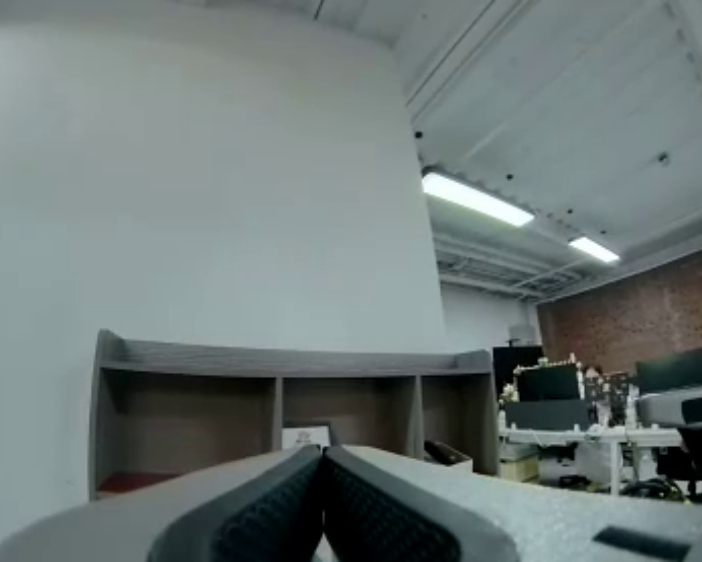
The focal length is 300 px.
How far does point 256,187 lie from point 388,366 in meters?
0.56

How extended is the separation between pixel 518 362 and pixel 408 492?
4857 millimetres

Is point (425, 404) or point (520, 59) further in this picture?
point (520, 59)

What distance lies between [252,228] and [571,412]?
2586 millimetres

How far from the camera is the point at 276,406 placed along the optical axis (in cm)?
48.4

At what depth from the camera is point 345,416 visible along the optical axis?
0.66m

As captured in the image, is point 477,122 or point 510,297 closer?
point 477,122

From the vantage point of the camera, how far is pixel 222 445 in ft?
1.70

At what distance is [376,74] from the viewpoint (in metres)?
1.21

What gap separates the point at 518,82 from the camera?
1.58 m

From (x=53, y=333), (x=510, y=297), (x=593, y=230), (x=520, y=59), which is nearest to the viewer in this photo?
(x=53, y=333)

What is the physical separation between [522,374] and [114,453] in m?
2.87

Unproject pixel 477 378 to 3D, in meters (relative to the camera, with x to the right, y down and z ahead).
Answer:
(0.339, 0.253, 0.766)

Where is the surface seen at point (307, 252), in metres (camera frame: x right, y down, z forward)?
(-0.108, -0.072, 0.755)

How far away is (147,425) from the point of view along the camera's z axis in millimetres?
465

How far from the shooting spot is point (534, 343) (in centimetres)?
476.7

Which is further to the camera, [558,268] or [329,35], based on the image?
[558,268]

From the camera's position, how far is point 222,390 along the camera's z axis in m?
0.56

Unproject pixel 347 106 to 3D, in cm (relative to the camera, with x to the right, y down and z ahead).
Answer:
(0.0, -62.8, 102.9)

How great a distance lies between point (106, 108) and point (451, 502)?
1009 millimetres

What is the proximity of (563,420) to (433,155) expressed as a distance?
88.43 inches

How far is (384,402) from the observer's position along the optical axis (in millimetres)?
705

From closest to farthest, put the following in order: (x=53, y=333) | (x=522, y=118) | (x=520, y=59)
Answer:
(x=53, y=333), (x=520, y=59), (x=522, y=118)
